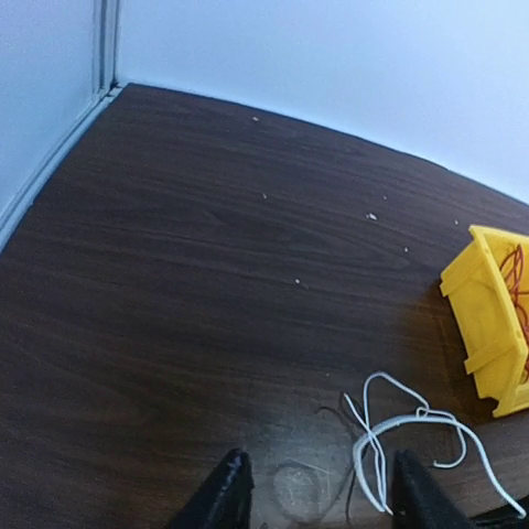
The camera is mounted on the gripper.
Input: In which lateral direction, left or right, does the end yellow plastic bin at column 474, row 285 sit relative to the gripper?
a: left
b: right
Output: b
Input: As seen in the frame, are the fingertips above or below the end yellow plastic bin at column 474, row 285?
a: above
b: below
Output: b
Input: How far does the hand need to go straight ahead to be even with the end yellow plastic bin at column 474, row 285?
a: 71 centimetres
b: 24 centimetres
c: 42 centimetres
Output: b
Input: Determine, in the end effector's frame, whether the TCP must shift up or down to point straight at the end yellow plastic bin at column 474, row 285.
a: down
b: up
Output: a
